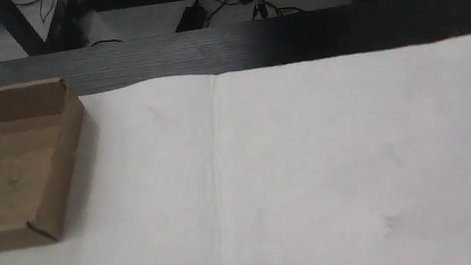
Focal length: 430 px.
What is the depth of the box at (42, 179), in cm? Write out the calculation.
Physical span ≈ 15.8 cm
Edges: (42, 80), (42, 245)
Apparent span = 245 − 80 = 165 px
Depth = focal length × physical span ÷ apparent span = 430 × 15.8 ÷ 165 = 41.2 cm
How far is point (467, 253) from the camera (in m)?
0.311
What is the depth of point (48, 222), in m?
0.355
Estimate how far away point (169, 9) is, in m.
1.601
